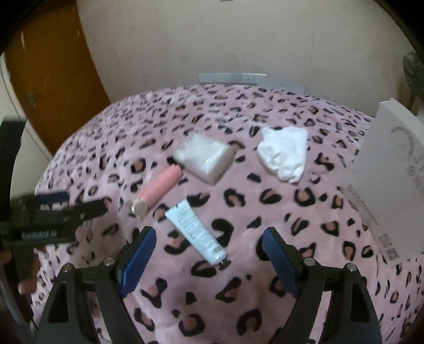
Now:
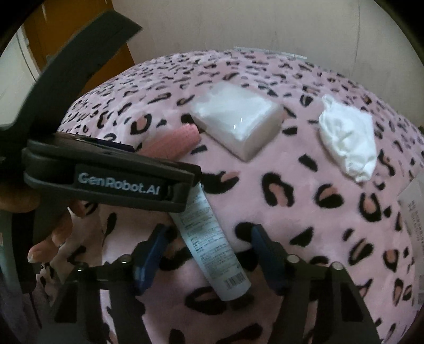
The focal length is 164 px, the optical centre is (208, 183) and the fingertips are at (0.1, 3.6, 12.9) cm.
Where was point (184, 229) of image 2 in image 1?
[183, 229]
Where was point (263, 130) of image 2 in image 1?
[220, 164]
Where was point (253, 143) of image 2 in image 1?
[216, 173]
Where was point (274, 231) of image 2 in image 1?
[235, 222]
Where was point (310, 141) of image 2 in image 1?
[255, 163]
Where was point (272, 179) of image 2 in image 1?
[230, 192]
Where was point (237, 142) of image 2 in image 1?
[205, 175]
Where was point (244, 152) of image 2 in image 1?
[211, 180]
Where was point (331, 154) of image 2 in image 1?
[269, 169]
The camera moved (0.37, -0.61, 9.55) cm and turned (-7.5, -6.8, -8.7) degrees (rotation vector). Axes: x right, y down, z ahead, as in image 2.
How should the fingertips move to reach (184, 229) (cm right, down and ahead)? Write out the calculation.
In image 1: (183, 229)
Lens distortion: small
With the camera's turn undone = (183, 229) rotated by (7.5, 6.8, 8.7) degrees = (198, 204)
Disparity in y = 204 - 229 = -25 px
Pixels from centre = 204 - 183 = 21 px
Depth = (focal length × move down - pixels from centre × move ahead) / disparity = (164 × (-0.61) - 21 × 9.55) / (-25) = (-100.04 - 200.55) / (-25) = -300.59 / (-25) = 12.0 cm
Right of the camera ≈ -1.8 cm
Down from the camera ≈ 3.6 cm
Offset = (right, down, depth) - fingertips = (-1.8, 3.6, 12.0) - (0.1, 3.6, 12.9) = (-1.9, 0.0, -0.9) cm
If I closed now, would that point be between the fingertips? yes
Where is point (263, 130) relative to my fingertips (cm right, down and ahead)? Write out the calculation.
In image 1: (220, 164)
Lens distortion: too large to triangulate
Depth by eye ≈ 13.5 cm
Right of the camera ≈ 4.9 cm
Down from the camera ≈ -4.7 cm
Offset = (right, down, depth) - fingertips = (4.9, -4.7, 13.5) - (0.1, 3.6, 12.9) = (4.8, -8.3, 0.6) cm
If I closed now, would that point be between the fingertips? no
